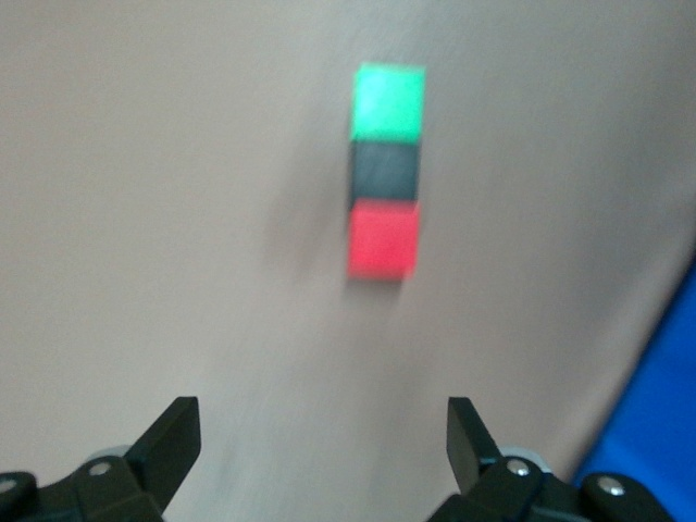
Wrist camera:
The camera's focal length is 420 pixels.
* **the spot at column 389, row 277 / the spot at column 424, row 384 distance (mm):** 72
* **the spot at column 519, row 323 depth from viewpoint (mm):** 265
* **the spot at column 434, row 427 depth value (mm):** 269
